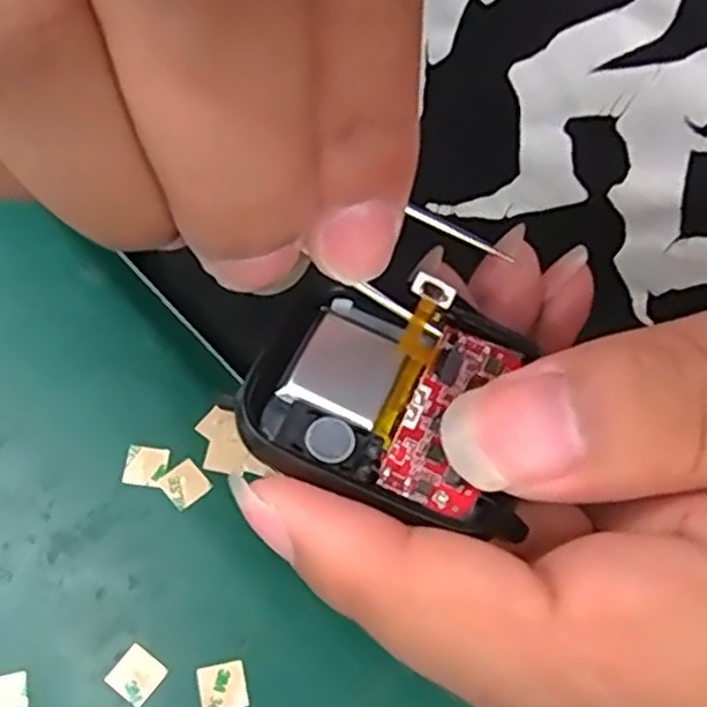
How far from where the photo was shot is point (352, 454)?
0.107 metres

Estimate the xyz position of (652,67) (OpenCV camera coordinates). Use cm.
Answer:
(6.3, -5.9, 17.2)

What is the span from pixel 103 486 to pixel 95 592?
39mm

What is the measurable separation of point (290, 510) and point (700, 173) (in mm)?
133

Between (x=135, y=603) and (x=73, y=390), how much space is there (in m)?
0.088

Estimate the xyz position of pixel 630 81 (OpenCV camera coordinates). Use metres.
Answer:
(0.059, -0.058, 0.175)

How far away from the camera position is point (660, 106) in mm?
176

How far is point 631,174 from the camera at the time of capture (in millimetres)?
188

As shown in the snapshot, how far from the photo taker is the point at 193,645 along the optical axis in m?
0.238

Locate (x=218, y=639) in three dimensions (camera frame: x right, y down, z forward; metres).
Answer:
(-0.047, 0.099, 0.241)

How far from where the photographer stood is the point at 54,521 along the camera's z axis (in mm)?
255

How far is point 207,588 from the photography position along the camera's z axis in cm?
25.0

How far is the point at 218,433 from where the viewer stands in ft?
0.915

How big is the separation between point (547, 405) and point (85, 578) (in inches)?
7.97

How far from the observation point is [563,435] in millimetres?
99

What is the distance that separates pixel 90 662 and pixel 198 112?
0.688ft

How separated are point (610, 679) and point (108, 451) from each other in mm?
224

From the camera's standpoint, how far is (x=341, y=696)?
9.17 inches
